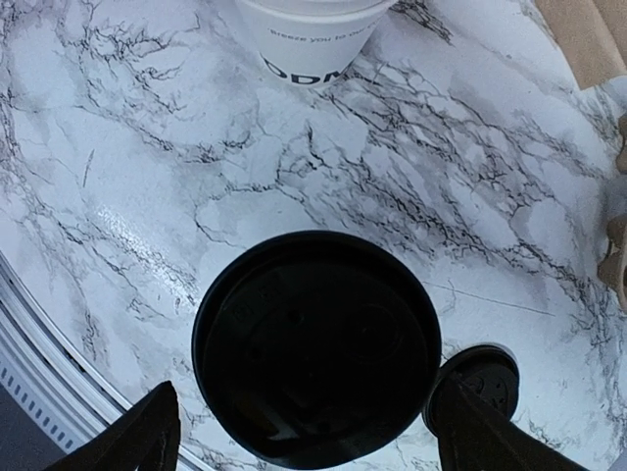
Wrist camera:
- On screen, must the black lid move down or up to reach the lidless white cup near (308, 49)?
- up
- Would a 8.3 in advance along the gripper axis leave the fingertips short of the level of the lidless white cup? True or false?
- false
